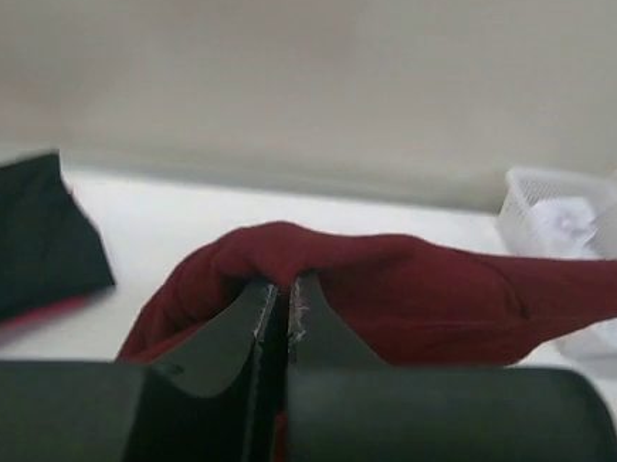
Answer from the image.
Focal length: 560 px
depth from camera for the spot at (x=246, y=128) Maybe 32.1 in.
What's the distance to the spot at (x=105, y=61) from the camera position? Estimated at 27.1 in.
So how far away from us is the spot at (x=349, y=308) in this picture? Roughly 6.2 in.
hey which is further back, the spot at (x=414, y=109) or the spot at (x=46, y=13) I'd go with the spot at (x=414, y=109).
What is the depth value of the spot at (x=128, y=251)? About 28.8 in.
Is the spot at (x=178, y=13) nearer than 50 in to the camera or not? yes
